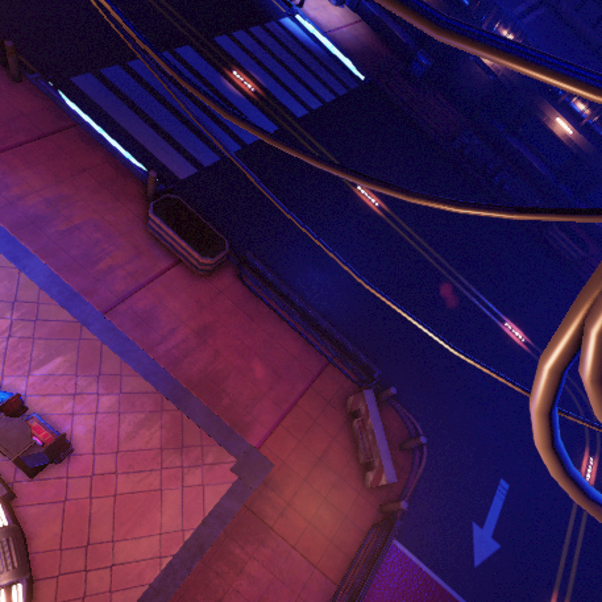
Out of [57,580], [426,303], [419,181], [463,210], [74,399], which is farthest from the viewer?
[419,181]

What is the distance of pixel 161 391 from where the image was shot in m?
10.3

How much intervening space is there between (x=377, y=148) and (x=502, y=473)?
45.8 feet

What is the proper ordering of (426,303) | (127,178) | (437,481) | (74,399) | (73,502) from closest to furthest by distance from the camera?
(73,502)
(74,399)
(437,481)
(127,178)
(426,303)

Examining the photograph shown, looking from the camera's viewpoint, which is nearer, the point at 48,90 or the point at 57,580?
the point at 57,580

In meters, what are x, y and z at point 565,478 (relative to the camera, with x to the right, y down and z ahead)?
(2.27, 1.52, 3.28)

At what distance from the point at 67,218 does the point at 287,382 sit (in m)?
7.11

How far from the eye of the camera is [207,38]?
1795 cm

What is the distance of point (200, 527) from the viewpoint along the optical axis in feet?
29.7

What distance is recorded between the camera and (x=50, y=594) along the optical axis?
777cm

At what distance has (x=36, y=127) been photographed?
12.8 m

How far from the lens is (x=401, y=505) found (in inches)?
383

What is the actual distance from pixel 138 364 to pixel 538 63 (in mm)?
10258

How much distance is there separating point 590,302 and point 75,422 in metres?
9.92

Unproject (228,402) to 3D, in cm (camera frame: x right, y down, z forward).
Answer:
(-179, 261, 1069)

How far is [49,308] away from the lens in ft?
34.1

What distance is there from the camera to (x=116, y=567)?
325 inches

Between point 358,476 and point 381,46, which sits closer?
point 358,476

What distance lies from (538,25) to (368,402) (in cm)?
1584

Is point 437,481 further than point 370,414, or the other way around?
point 437,481

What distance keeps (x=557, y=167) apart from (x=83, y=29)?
21.8 m

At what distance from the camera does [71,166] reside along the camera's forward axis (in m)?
12.6

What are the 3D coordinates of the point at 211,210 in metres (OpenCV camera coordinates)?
(-2.72, -2.76, 13.80)
